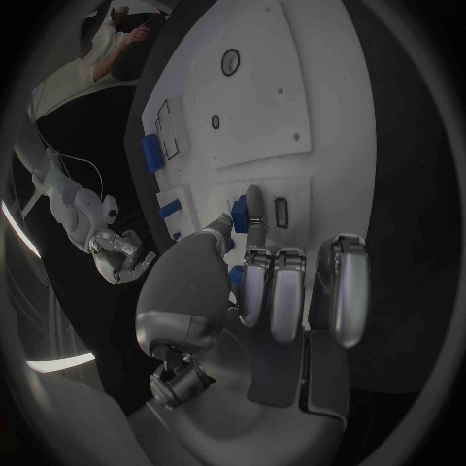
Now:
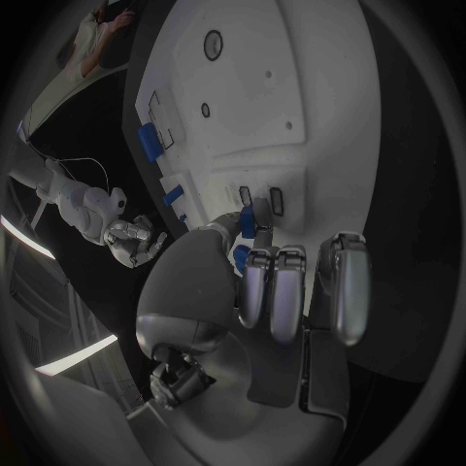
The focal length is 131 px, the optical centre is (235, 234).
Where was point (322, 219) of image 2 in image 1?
[326, 230]
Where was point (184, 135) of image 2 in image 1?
[189, 147]
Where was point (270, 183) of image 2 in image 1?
[275, 193]
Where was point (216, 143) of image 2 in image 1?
[222, 154]
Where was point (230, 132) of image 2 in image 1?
[238, 143]
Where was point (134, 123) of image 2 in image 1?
[137, 135]
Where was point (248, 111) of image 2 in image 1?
[258, 123]
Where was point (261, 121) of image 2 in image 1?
[271, 133]
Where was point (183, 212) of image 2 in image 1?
[178, 229]
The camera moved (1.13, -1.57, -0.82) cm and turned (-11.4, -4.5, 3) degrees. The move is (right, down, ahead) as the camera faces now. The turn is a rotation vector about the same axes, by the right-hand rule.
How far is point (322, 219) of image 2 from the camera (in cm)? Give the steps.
Match in image 1: (326, 230)
Lens distortion: too large to triangulate
Depth ≈ 9.7 cm
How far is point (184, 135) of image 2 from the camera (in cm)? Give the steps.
Match in image 1: (189, 147)
Lens distortion: too large to triangulate
Depth ≈ 15.2 cm
